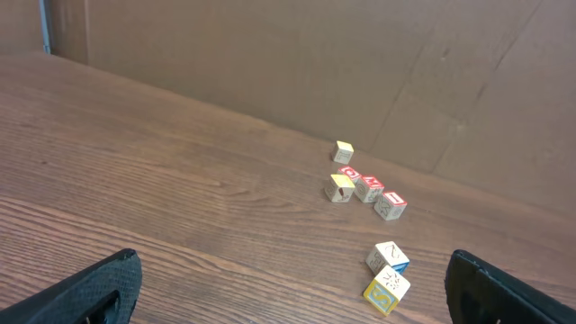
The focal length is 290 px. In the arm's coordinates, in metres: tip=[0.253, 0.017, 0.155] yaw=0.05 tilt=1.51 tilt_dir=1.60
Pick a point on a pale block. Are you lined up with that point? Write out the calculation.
Pale block: at (387, 255)
Where the gripper would land if lowered vertically: below the picture
Error right in the picture ≈ 0.156 m
Error up in the picture ≈ 0.165 m
Picture right, in the arm's axes = (cos(yaw), sin(yaw)) = (cos(0.05), sin(0.05)) = (0.999, 0.050)
Picture up, in the arm's axes = (-sin(yaw), cos(yaw)) = (-0.050, 0.999)
Move = error right × picture right + error up × picture up = 0.156 × (0.999, 0.050) + 0.165 × (-0.050, 0.999) = (0.148, 0.173) m
Goal = tip + move = (0.253, 0.017) + (0.148, 0.173) = (0.401, 0.190) m
Distance to move = √(0.148² + 0.173²) = 0.228 m
Lined up (within 0.02 m)? 0.228 ≥ 0.02, so no
